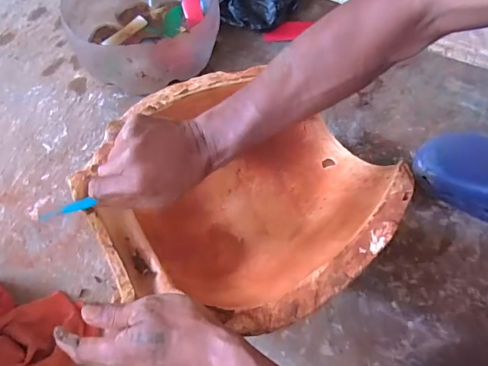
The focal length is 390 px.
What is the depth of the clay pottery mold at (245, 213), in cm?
48.2
